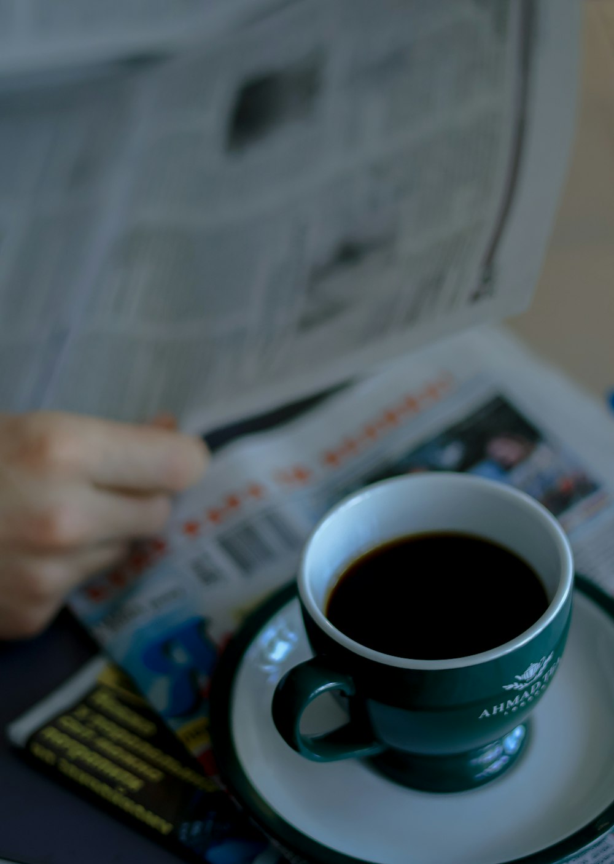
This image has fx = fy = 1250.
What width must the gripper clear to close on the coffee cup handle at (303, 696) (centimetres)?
Width-wise, the coffee cup handle at (303, 696) comes in at 2.8 centimetres.
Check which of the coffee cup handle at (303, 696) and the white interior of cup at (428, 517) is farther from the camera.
Looking at the coffee cup handle at (303, 696) and the white interior of cup at (428, 517), the one further back is the white interior of cup.
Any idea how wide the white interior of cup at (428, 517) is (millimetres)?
To fit around the white interior of cup at (428, 517), the fingers should spread 93 millimetres.
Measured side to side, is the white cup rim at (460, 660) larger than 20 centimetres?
Nope.
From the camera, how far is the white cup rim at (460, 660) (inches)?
The camera sees the white cup rim at (460, 660) at a depth of 15.0 inches.
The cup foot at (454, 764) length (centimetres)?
The object referred to as the cup foot at (454, 764) is roughly 4.7 centimetres long.
